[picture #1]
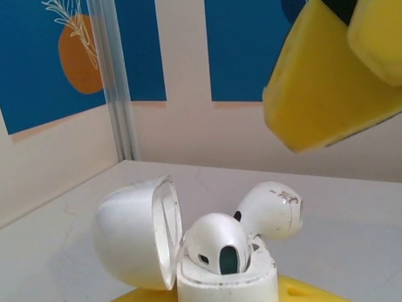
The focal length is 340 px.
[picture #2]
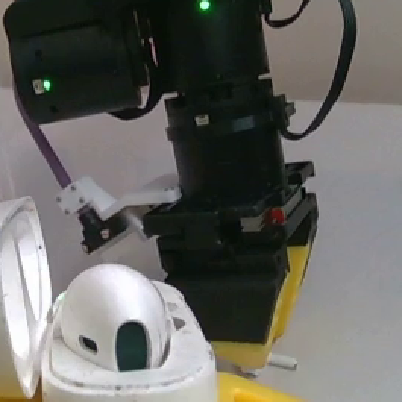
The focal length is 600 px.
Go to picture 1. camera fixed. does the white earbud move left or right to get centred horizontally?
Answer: left
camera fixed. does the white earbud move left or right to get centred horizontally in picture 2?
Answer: right
